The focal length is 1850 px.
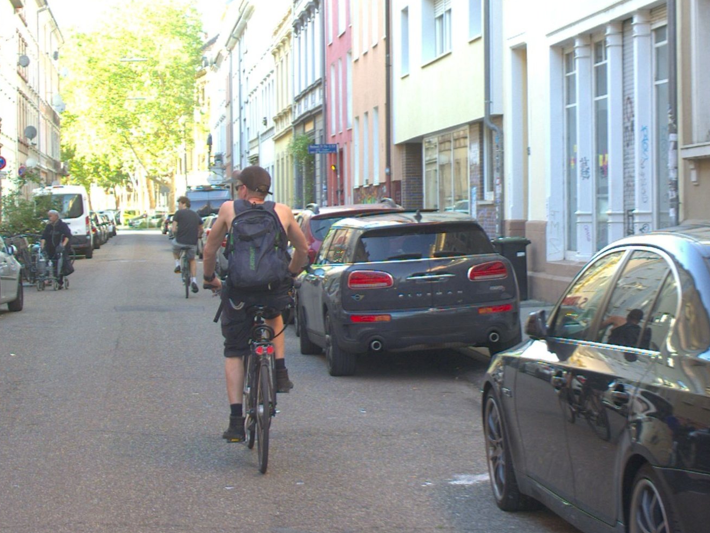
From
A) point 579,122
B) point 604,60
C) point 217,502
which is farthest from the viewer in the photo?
point 579,122

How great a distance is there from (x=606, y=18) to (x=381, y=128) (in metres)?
22.2

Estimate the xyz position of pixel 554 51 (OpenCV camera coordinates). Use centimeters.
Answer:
(291, -312, 2701)

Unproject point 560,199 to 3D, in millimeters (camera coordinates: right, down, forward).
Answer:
(2947, -948, 26610)

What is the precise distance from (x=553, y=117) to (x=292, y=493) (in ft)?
58.0

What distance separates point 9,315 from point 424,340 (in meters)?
11.4

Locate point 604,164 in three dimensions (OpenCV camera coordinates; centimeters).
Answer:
(331, -135, 2459)

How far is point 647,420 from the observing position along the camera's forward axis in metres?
6.92

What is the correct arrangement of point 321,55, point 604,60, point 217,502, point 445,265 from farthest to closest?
point 321,55 > point 604,60 > point 445,265 > point 217,502

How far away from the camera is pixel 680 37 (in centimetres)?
2161

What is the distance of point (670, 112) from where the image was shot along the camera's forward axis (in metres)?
21.7

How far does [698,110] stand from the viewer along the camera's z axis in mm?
19843

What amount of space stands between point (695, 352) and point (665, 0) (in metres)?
15.1

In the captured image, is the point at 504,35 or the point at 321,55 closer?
the point at 504,35

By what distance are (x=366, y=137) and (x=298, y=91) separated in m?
25.1

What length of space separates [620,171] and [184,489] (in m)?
18.3

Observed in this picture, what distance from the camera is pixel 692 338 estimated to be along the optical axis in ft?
21.7

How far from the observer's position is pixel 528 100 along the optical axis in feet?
94.6

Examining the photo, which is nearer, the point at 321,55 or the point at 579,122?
the point at 579,122

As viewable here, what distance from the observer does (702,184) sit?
65.0 feet

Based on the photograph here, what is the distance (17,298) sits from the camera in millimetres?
26814

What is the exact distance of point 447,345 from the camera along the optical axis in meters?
16.7

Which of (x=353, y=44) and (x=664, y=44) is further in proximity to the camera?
(x=353, y=44)
